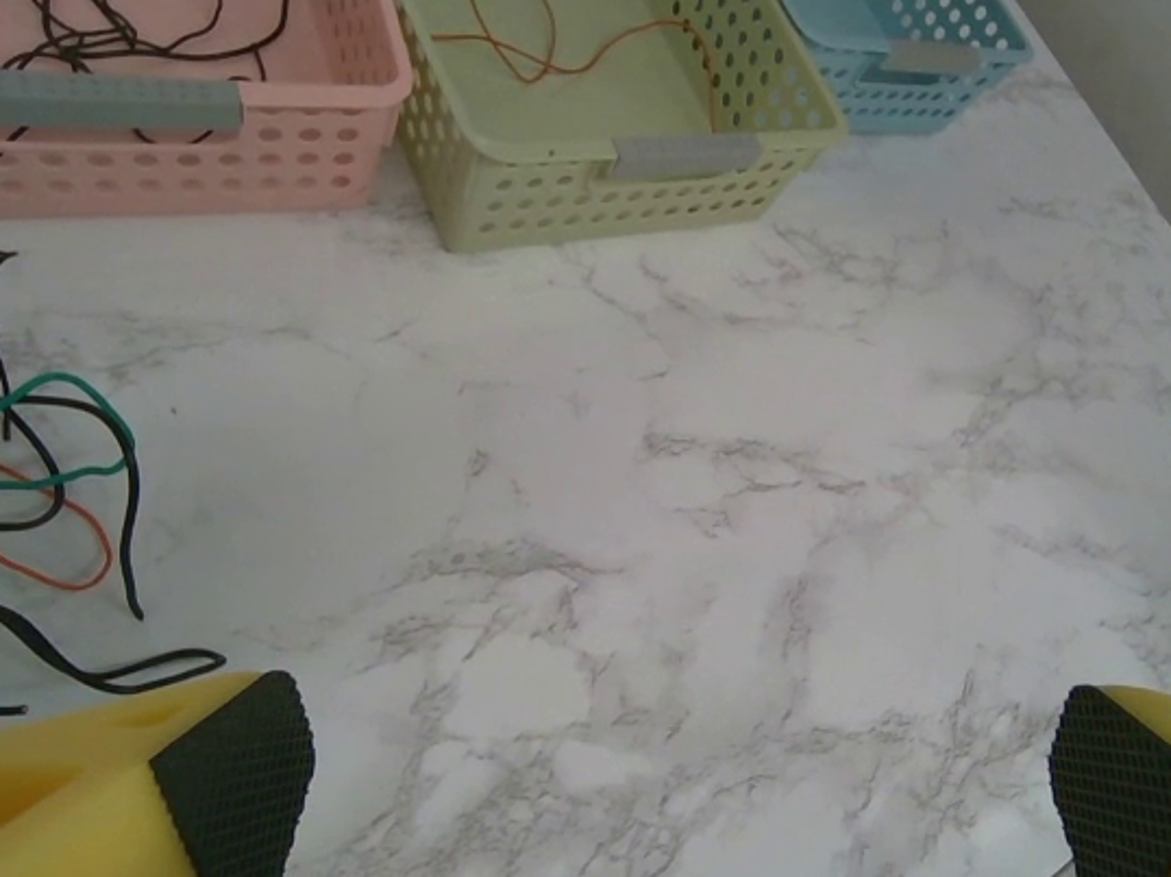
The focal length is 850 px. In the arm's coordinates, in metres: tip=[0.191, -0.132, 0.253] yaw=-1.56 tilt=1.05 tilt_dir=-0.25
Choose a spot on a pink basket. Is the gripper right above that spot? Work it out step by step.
Pink basket: pixel (312, 138)
Spot straight below the gripper: (397, 844)
Error right in the picture ≈ -0.081 m
Error up in the picture ≈ 0.249 m
Picture right, in the arm's axes = (cos(yaw), sin(yaw)) = (cos(-1.56), sin(-1.56)) = (0.011, -1.000)
Picture up, in the arm's axes = (-sin(yaw), cos(yaw)) = (1.000, 0.011)
Move = error right · picture right + error up · picture up = -0.081 · (0.011, -1.000) + 0.249 · (1.000, 0.011) = (0.248, 0.084) m
Target = tip + move = (0.191, -0.132) + (0.248, 0.084) = (0.439, -0.048) m
Length of the move = √(0.248² + 0.084²) = 0.262 m
Lined up (within 0.02 m)? 0.262 ≥ 0.02, so no
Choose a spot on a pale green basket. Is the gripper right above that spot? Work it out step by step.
Pale green basket: pixel (606, 149)
Spot straight below the gripper: (397, 844)
Error right in the picture ≈ 0.032 m
Error up in the picture ≈ 0.268 m
Picture right, in the arm's axes = (cos(yaw), sin(yaw)) = (cos(-1.56), sin(-1.56)) = (0.011, -1.000)
Picture up, in the arm's axes = (-sin(yaw), cos(yaw)) = (1.000, 0.011)
Move = error right · picture right + error up · picture up = 0.032 · (0.011, -1.000) + 0.268 · (1.000, 0.011) = (0.268, -0.029) m
Target = tip + move = (0.191, -0.132) + (0.268, -0.029) = (0.459, -0.161) m
Length of the move = √(0.268² + (-0.029)²) = 0.270 m
Lined up (within 0.02 m)? 0.270 ≥ 0.02, so no
